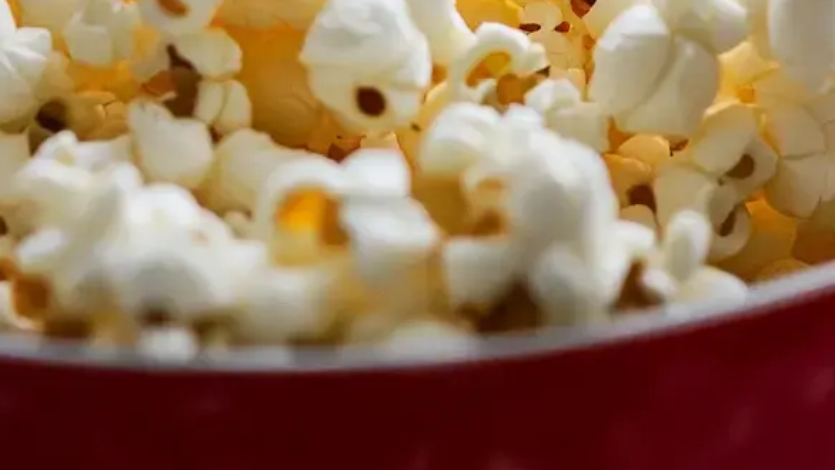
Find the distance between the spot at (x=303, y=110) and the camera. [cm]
43.0 cm, roughly.
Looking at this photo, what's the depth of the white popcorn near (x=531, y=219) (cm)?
I'd say 38.9 cm.
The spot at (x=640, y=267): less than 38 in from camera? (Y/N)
Y.
